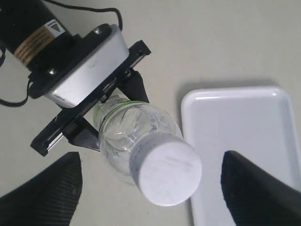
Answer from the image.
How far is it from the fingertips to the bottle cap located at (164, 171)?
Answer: 10 mm
